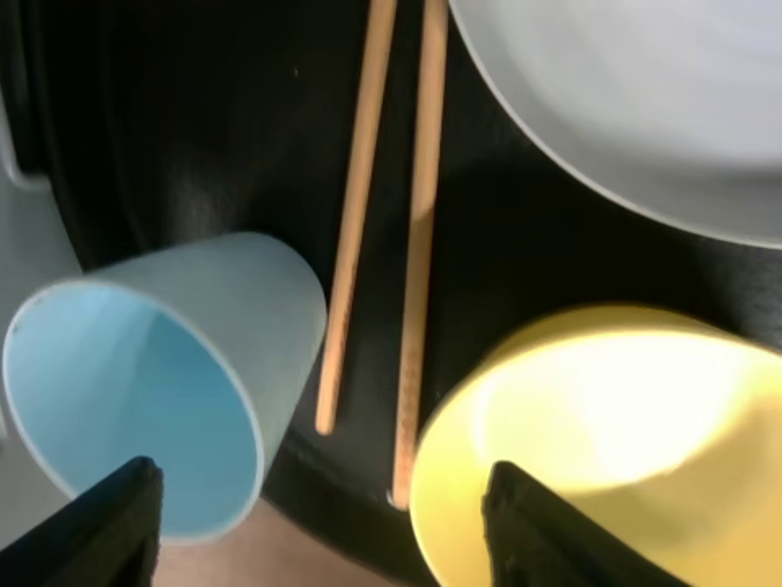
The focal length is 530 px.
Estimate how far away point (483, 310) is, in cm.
18.0
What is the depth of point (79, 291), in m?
0.129
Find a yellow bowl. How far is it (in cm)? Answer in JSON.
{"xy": [673, 426], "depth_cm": 17.3}
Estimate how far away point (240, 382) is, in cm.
11.9
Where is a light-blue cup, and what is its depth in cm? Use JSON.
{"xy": [158, 356], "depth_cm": 16.8}
